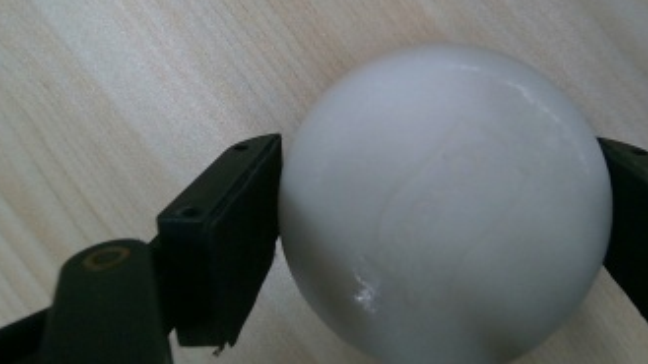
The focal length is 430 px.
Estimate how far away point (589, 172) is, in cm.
7.3
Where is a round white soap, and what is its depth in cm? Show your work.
Location: (446, 182)
Endpoints: (280, 204), (609, 204)
Size in pixels = 609 - 280 = 329 px
Physical size ≈ 5.8 cm
Depth = focal length × physical size / size in pixels = 430 × 5.8 / 329 = 7.6 cm
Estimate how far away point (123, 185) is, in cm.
11.4
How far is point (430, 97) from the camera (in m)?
0.071
